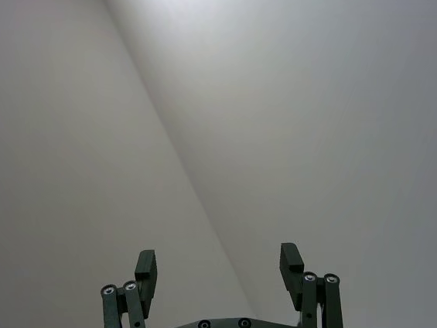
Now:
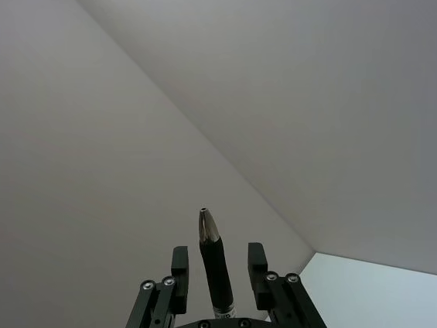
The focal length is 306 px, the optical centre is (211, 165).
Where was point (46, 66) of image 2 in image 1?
[95, 108]
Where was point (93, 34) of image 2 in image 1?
[140, 95]
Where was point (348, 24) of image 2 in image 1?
[326, 162]
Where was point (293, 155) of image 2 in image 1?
[270, 239]
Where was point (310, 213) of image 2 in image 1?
[271, 295]
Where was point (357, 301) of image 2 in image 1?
out of view
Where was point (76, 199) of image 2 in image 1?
[77, 222]
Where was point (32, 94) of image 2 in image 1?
[75, 126]
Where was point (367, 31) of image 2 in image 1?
[337, 171]
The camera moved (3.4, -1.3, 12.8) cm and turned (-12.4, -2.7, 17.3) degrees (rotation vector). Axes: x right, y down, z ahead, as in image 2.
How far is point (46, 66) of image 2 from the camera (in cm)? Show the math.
Same point in image 1: (95, 108)
Lens distortion: small
Without the rotation = (95, 108) rotated by (12.4, 2.7, -17.3) degrees = (83, 76)
Parallax in x = 83 - 46 = 37 px
Pixels from centre = 83 - 211 = -128 px
Depth = (focal length · move right - pixels from centre · move ahead) / parallax = (306 · 3.4 - (-128) · 12.8) / 37 = (1040.4 - (-1638.4)) / 37 = 2678.8 / 37 = 72.4 cm
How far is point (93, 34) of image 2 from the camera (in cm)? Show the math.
Same point in image 1: (140, 95)
Lens distortion: small
Without the rotation = (140, 95) rotated by (12.4, 2.7, -17.3) degrees = (122, 47)
Parallax in x = 122 - 93 = 29 px
Pixels from centre = 122 - 211 = -89 px
Depth = (focal length · move right - pixels from centre · move ahead) / parallax = (306 · 3.4 - (-89) · 12.8) / 29 = (1040.4 - (-1139.2)) / 29 = 2179.6 / 29 = 75.2 cm
